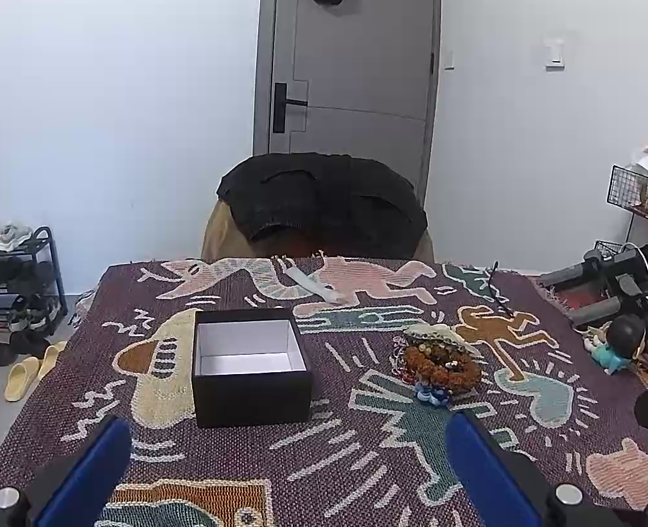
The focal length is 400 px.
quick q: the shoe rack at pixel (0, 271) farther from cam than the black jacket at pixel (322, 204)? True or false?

true

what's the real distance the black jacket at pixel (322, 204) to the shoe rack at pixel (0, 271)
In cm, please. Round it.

167 centimeters

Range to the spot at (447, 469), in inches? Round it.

12 inches

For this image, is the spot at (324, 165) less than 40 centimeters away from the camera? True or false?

false

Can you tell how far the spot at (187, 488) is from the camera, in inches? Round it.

10 inches

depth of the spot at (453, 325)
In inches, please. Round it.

21 inches

